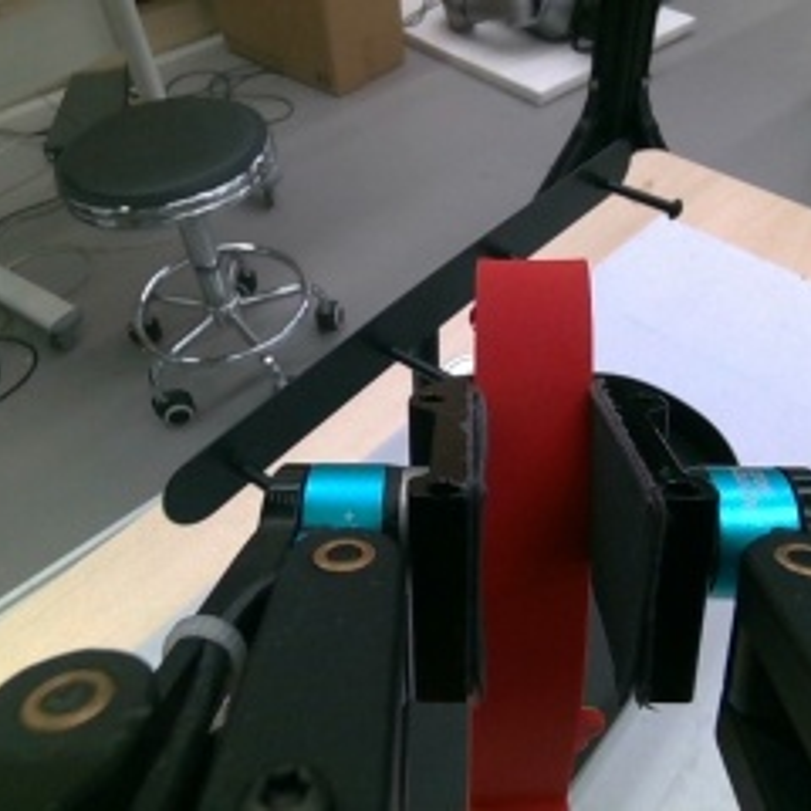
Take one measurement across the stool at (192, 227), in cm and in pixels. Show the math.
Physical size ≈ 46.2 cm
Edges: (139, 106), (249, 357)
Size in pixels = sqrt((249 - 139)^2 + (357 - 106)^2) = 274 px
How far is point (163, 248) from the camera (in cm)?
163.5
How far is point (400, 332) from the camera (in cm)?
26.5
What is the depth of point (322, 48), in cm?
200.6
